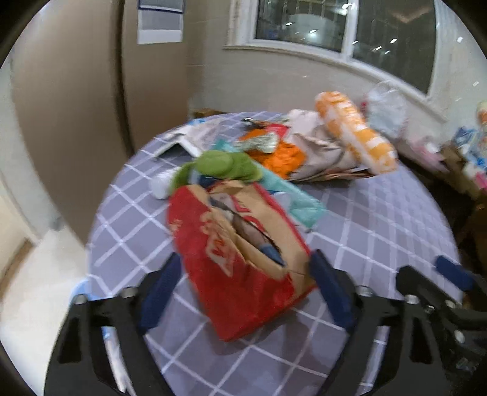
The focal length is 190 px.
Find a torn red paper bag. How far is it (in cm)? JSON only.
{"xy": [231, 259], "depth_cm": 10.3}
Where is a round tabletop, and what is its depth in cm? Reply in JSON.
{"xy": [380, 238], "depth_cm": 16.8}
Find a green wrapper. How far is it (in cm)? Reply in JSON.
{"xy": [219, 166], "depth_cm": 16.7}
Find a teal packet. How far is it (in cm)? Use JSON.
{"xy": [294, 197], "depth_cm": 17.7}
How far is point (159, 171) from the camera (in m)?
0.220
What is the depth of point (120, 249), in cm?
13.6
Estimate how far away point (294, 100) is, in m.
1.062
